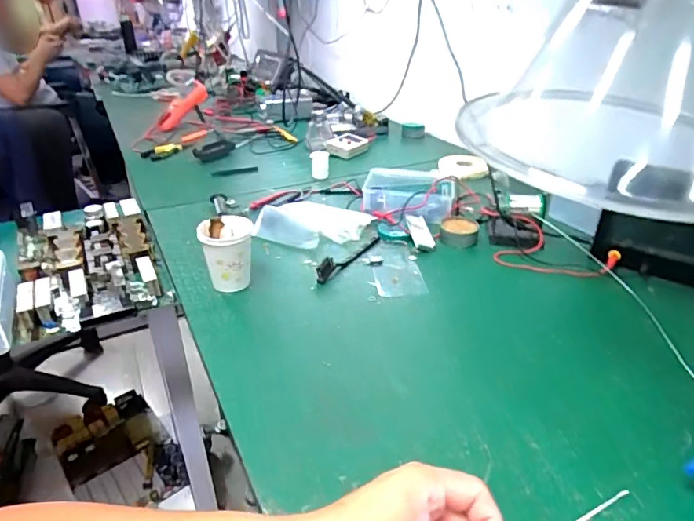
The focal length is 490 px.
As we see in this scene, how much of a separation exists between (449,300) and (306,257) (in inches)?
9.40

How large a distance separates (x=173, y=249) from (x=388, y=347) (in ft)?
1.376

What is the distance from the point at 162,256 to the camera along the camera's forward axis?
76.6 cm

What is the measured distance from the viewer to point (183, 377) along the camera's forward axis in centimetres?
87.9

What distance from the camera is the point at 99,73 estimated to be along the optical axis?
198.0 cm

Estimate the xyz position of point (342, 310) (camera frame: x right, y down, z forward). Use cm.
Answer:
(-0.6, 6.8, 66.4)

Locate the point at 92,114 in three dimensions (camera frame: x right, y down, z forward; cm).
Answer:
(-114.2, -65.6, 219.3)

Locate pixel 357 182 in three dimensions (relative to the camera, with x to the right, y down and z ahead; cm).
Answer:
(2.3, -16.9, 106.0)

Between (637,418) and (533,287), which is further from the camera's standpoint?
(533,287)

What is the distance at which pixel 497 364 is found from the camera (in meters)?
0.559

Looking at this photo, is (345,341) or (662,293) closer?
(345,341)

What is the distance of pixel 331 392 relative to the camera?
0.532 meters

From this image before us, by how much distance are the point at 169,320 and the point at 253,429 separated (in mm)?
402

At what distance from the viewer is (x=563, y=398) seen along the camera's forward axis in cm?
51.8

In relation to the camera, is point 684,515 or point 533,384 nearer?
point 684,515

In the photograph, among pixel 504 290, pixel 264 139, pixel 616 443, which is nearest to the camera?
pixel 616 443

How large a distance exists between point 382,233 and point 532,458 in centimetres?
46.0

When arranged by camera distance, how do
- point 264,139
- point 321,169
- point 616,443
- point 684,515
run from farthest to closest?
point 264,139, point 321,169, point 616,443, point 684,515

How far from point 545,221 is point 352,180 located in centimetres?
41.4

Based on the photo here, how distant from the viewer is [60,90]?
2.352 m

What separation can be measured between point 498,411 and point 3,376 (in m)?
1.540

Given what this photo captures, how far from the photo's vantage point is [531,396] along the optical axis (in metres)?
0.520

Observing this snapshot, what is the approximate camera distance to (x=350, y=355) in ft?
1.901
